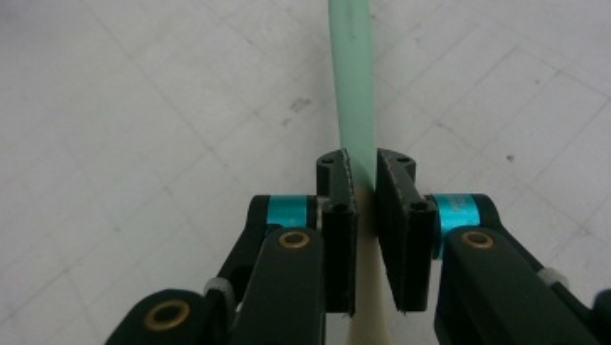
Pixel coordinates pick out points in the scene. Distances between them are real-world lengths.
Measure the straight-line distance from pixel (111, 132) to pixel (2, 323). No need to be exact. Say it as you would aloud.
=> Eighty-two millimetres
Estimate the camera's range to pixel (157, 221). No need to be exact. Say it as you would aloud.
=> One hundred forty-four millimetres
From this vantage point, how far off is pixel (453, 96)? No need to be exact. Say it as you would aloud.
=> One hundred forty millimetres
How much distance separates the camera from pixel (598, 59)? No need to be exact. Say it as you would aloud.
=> One hundred thirty-three millimetres
